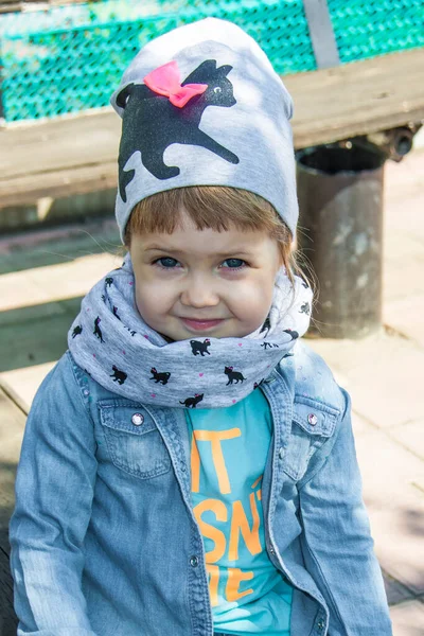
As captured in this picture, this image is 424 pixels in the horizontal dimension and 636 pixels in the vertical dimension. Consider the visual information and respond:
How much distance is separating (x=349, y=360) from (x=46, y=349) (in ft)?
4.37

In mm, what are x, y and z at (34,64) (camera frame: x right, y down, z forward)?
(-694, -993, 4176)

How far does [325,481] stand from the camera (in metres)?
2.10

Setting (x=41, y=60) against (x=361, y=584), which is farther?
(x=41, y=60)

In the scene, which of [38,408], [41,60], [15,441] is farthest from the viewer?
[41,60]

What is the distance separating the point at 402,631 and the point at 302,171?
2.23 meters

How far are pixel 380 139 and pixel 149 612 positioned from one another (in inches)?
119

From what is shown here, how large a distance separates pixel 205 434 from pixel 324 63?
125 inches

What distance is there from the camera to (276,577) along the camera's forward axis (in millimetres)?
2102

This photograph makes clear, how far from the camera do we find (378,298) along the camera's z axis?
186 inches

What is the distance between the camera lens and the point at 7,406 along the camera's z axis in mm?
2576

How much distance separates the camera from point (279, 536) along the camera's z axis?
6.73 ft

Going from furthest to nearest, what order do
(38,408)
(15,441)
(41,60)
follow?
1. (41,60)
2. (15,441)
3. (38,408)

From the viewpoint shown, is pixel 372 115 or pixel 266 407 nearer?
pixel 266 407

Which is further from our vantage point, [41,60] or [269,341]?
[41,60]

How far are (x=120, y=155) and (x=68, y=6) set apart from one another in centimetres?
253

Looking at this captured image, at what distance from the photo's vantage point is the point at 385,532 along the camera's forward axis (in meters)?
3.38

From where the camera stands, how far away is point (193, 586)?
194 centimetres

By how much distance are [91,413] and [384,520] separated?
69.2 inches

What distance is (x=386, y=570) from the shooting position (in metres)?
3.20

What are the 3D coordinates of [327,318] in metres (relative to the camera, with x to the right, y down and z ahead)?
(0.51, 0.00, 4.69)

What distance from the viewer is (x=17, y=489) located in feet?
6.21

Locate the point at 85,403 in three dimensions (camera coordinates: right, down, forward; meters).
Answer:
(-0.23, 0.15, 1.93)
